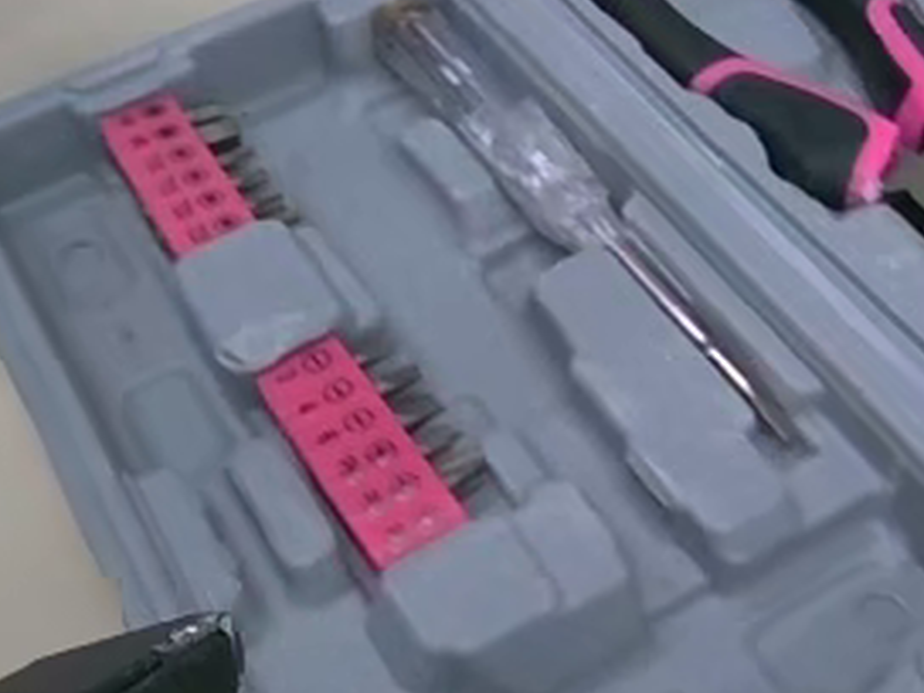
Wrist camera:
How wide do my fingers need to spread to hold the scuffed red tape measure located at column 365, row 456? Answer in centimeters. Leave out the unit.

1.5

